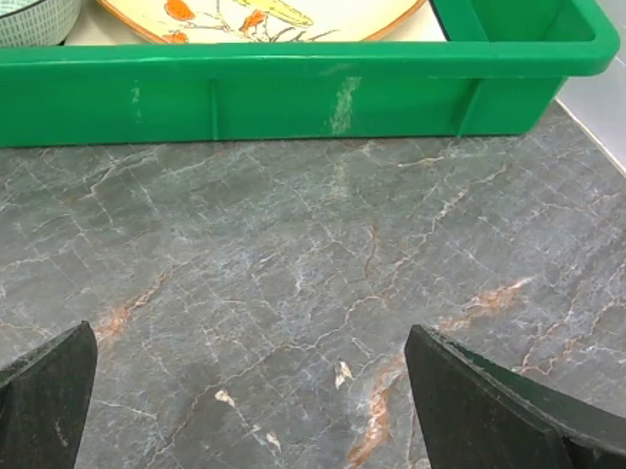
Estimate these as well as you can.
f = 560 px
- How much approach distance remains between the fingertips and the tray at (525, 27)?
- Around 0.214 m forward.
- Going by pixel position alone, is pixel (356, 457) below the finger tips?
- Yes.
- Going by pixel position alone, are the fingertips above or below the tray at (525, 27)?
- The fingertips appear below the tray at (525, 27) in the image.
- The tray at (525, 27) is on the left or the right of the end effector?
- Looks like right.
